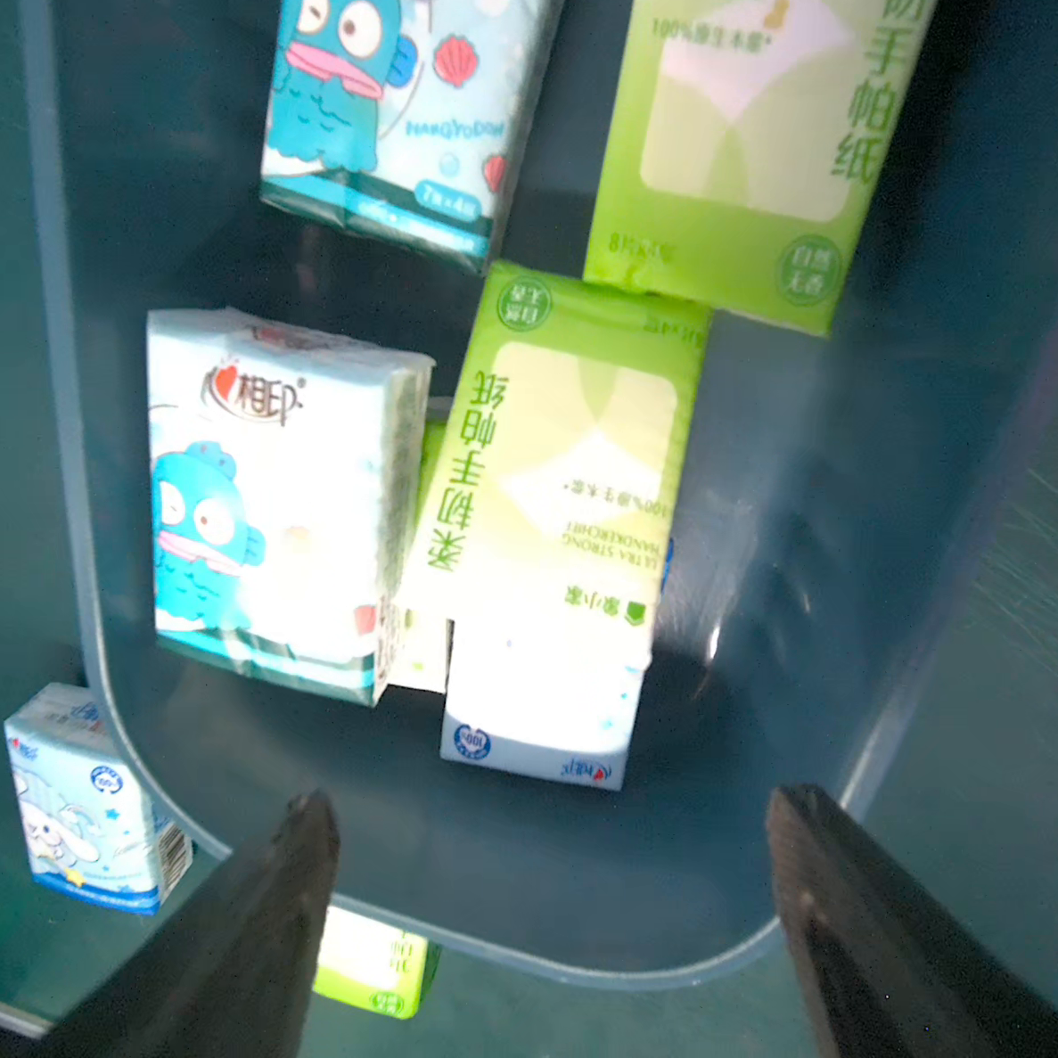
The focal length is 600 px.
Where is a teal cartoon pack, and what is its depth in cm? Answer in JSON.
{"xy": [406, 71], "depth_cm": 12.2}
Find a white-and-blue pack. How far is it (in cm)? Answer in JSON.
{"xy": [109, 851], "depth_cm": 21.5}
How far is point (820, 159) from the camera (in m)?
0.12
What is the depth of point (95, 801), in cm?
20.7
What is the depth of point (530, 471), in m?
0.12
